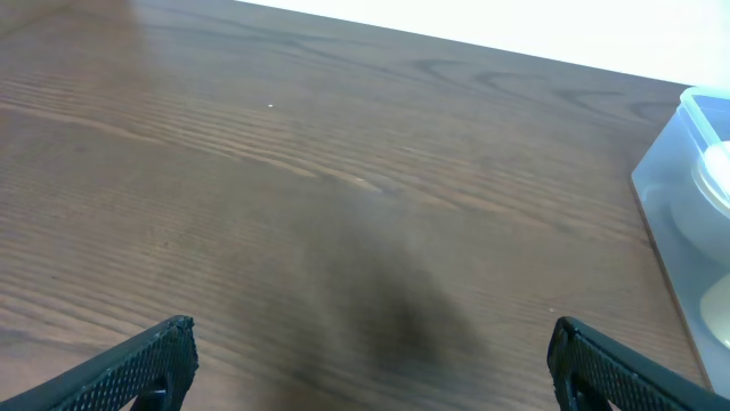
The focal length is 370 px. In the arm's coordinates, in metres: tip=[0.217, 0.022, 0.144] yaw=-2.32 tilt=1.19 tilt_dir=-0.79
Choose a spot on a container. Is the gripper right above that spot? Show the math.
Container: pixel (680, 176)
Where the gripper would land: below the image
Offset right in the image ≈ 0.280 m
Offset up in the image ≈ 0.191 m
Image right, in the arm's axes = (cos(yaw), sin(yaw)) = (cos(-2.32), sin(-2.32)) = (-0.681, -0.732)
Image up, in the arm's axes = (-sin(yaw), cos(yaw)) = (0.732, -0.681)
Move = offset right * image right + offset up * image up = 0.280 * (-0.681, -0.732) + 0.191 * (0.732, -0.681) = (-0.051, -0.335) m
Goal = tip + move = (0.217, 0.022) + (-0.051, -0.335) = (0.166, -0.313) m
Distance to move = sqrt((-0.051)^2 + (-0.335)^2) = 0.339 m
Lined up (within 0.02 m)? 0.339 >= 0.02, so no
